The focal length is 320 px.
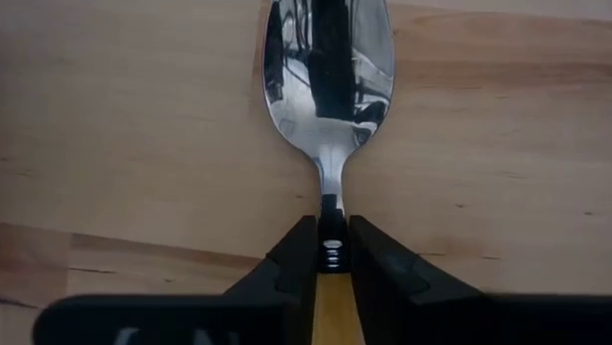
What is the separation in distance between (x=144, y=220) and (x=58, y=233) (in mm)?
32

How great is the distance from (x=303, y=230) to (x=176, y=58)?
69 millimetres

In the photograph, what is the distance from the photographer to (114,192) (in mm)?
108

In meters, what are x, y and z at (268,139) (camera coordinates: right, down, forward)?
(-0.012, -0.010, 0.099)

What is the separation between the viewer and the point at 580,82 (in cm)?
9.8

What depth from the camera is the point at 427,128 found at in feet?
0.320

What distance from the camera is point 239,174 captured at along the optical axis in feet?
0.333

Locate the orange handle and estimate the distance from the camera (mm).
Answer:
[336,312], 94 mm

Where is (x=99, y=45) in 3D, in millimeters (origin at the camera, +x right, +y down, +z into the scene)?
(-68, -42, 106)

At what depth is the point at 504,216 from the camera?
0.101 metres

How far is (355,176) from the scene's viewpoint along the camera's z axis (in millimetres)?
98

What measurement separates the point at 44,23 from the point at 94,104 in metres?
0.032

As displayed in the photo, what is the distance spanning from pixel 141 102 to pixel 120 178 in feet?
0.087

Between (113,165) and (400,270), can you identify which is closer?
(400,270)

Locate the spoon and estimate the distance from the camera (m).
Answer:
[327,65], 0.091 m

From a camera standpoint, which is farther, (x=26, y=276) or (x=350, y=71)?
(x=26, y=276)

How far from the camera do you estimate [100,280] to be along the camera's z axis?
110 millimetres

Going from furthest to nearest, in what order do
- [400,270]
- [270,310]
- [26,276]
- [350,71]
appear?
[26,276] > [350,71] > [400,270] > [270,310]

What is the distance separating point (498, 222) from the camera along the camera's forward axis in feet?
0.331
